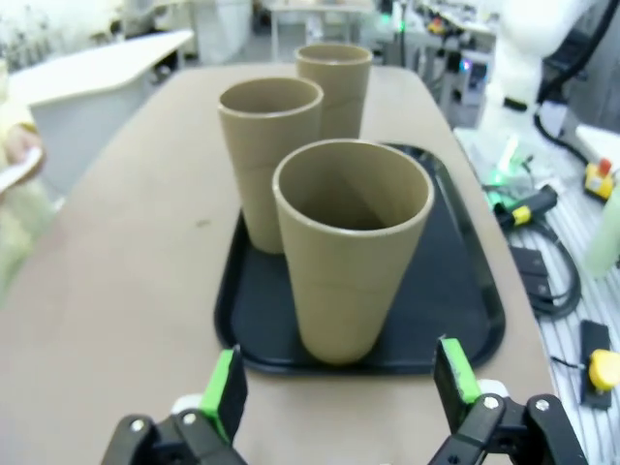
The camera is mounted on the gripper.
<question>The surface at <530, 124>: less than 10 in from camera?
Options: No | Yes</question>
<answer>No</answer>
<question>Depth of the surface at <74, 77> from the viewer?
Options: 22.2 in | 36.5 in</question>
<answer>36.5 in</answer>
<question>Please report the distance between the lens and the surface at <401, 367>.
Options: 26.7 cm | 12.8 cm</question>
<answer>26.7 cm</answer>
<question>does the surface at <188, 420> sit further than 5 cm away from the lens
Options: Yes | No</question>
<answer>Yes</answer>
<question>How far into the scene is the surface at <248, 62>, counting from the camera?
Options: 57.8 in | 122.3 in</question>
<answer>122.3 in</answer>
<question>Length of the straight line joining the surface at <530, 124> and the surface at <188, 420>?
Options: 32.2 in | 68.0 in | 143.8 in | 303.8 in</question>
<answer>32.2 in</answer>
